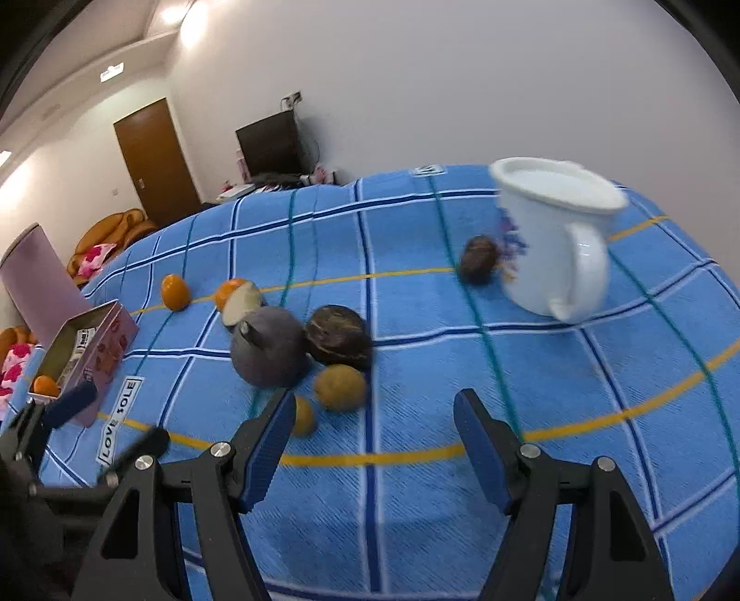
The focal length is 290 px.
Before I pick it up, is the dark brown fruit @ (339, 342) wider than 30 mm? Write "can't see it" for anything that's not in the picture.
yes
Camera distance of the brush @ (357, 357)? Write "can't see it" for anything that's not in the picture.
can't see it
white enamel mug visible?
yes
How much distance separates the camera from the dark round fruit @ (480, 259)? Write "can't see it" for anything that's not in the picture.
204 mm.
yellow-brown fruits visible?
yes
